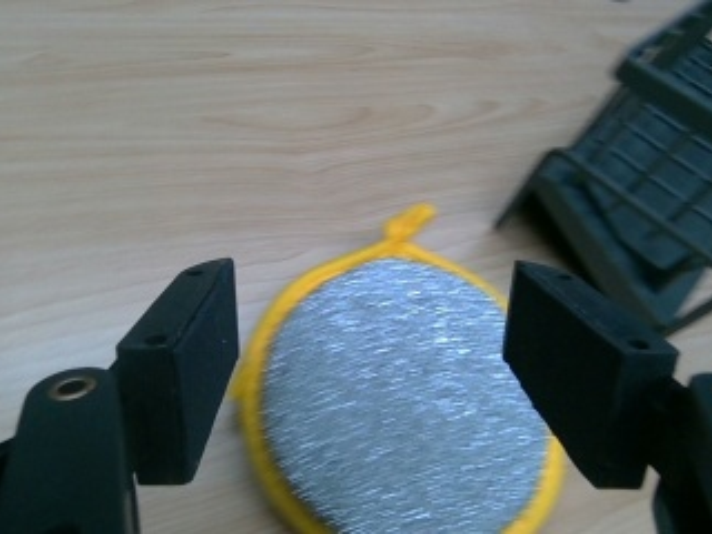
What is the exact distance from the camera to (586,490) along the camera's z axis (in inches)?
7.75

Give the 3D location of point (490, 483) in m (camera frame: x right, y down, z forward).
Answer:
(0.042, 0.069, 0.156)

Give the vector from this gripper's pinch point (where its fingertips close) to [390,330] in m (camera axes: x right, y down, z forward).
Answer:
(0.009, 0.015, 0.063)

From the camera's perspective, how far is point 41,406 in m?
0.059

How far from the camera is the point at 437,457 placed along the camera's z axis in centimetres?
15.6

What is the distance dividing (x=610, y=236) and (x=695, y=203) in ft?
0.189

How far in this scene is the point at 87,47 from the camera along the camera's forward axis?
0.270m

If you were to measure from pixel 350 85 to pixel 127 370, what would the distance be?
27.0 centimetres

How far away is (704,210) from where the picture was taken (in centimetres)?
26.8

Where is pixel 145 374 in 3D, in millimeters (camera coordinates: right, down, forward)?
(-30, 15, 67)

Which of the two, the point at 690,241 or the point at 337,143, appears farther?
the point at 337,143

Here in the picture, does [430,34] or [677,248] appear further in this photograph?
[430,34]

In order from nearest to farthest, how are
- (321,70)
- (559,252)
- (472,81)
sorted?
(559,252)
(321,70)
(472,81)

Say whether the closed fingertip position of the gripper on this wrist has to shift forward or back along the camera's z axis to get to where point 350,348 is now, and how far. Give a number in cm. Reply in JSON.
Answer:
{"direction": "forward", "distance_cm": 5.7}

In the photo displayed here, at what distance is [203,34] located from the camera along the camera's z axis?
11.79 inches

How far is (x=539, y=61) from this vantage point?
36.7 centimetres

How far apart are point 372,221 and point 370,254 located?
2.00 inches

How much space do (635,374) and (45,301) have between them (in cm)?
20.1

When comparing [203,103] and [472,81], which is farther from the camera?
[472,81]

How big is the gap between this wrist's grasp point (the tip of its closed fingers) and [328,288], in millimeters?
70

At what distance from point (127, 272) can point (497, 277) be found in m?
0.173

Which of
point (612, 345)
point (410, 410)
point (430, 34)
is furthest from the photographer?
point (430, 34)

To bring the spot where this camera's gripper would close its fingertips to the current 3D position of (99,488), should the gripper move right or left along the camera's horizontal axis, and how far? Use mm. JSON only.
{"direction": "left", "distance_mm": 29}

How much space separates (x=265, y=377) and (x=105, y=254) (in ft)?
0.320

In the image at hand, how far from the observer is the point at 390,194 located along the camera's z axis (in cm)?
25.9

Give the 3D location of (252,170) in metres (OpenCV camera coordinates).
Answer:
(-0.054, -0.050, 0.247)

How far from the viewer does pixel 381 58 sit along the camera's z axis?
1.069 feet
